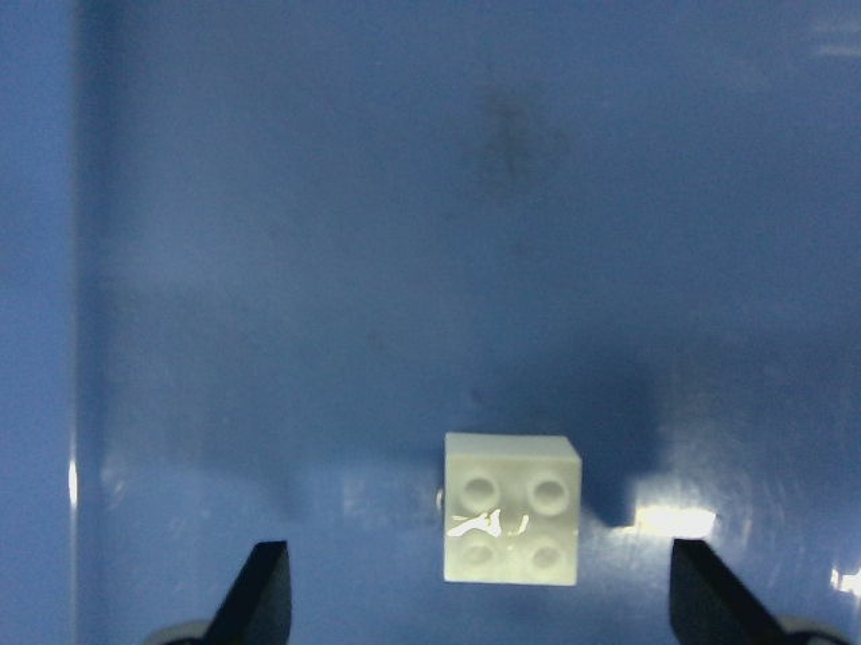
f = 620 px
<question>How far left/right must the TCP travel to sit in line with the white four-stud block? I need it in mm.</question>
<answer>7 millimetres to the right, approximately.</answer>
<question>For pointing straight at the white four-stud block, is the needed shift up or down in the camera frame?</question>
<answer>Up, in the camera frame.</answer>
